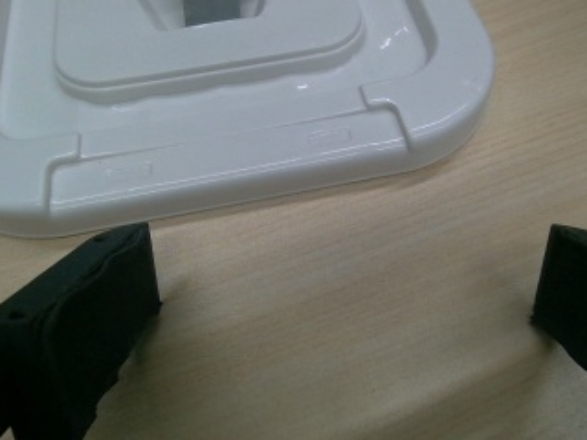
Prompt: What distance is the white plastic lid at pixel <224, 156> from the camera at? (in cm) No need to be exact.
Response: I'd estimate 11 cm.

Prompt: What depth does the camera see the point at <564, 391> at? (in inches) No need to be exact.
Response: I'd say 3 in.

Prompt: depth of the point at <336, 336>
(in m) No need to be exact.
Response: About 0.09 m from the camera.

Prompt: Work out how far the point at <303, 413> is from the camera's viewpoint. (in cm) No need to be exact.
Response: Its depth is about 9 cm.

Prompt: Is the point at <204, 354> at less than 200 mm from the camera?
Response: Yes.

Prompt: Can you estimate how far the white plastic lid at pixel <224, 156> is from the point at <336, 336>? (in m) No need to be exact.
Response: 0.05 m or so.

